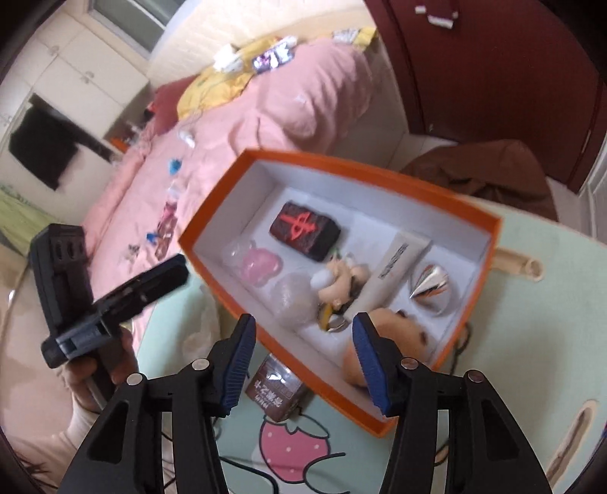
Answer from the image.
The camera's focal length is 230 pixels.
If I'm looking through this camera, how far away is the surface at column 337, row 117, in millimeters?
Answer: 488 millimeters
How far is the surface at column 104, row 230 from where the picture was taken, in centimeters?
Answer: 103.4 centimeters
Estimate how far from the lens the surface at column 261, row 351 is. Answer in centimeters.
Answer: 20.4 centimeters
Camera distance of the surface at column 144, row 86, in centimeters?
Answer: 118.9 centimeters
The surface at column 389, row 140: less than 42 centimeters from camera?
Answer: Nope
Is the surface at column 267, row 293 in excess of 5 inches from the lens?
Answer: Yep
